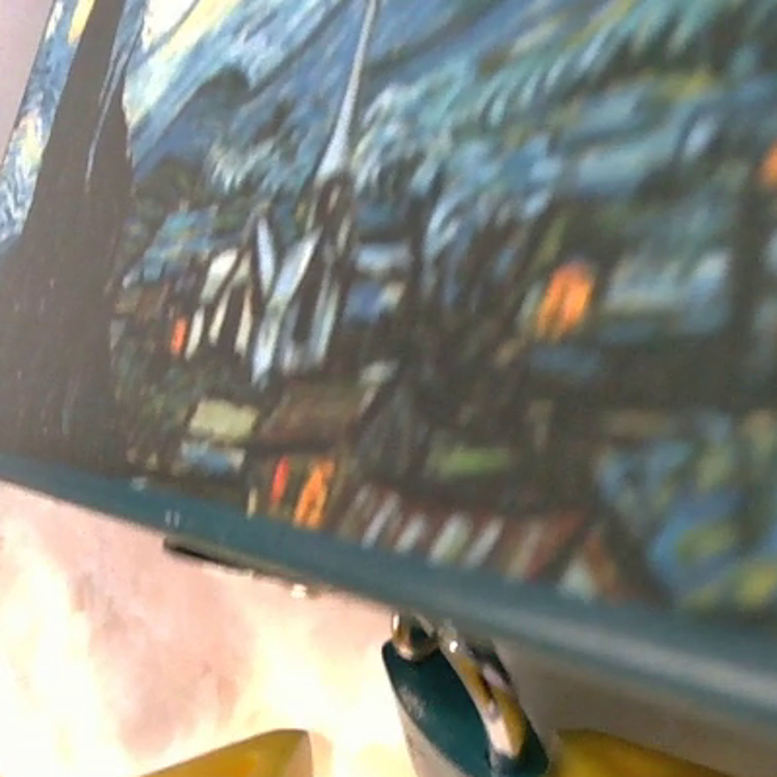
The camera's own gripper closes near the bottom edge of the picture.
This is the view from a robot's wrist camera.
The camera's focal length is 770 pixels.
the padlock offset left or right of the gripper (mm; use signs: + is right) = 4
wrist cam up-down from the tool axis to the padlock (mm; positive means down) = -8
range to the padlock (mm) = 86
